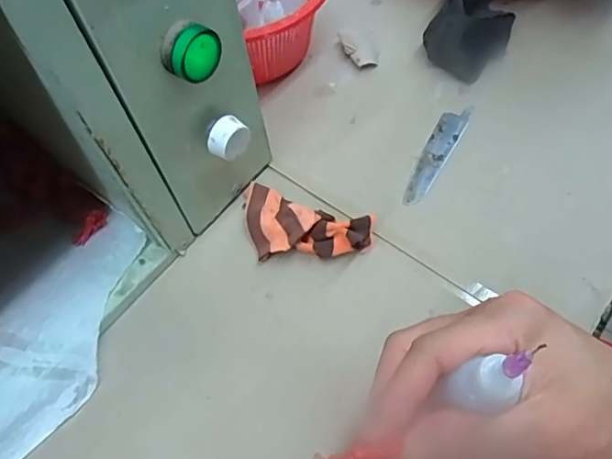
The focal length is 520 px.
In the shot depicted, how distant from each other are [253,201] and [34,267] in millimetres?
154

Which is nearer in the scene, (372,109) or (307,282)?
(307,282)

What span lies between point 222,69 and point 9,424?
24.2cm

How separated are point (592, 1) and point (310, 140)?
297mm

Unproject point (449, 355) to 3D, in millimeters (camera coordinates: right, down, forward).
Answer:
(57, 50, 208)

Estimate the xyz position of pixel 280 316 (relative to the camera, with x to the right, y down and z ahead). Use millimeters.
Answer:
(-17, 57, 345)

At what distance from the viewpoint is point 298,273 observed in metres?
0.353

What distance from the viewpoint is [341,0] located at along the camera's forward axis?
0.488 metres

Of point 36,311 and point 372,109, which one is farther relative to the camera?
point 372,109

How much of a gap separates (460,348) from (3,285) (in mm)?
296

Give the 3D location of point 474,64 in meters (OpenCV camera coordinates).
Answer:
(0.140, -0.136, 0.434)

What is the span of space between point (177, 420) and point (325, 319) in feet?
0.357

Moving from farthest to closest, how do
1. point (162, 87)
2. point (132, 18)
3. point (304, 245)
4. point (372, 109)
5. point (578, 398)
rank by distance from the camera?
point (372, 109)
point (304, 245)
point (162, 87)
point (132, 18)
point (578, 398)

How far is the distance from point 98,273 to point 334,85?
0.788ft

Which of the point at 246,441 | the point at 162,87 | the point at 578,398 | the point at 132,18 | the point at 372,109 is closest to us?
the point at 578,398

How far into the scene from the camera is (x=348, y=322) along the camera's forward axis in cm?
33.9

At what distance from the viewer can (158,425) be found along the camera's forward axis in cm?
31.2

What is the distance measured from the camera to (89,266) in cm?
35.1

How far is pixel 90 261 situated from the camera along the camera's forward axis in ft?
1.158

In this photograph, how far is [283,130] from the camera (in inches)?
16.94

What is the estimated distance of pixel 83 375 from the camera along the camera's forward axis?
1.072 feet

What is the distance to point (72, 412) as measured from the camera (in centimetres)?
31.7

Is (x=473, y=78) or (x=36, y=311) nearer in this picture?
(x=36, y=311)
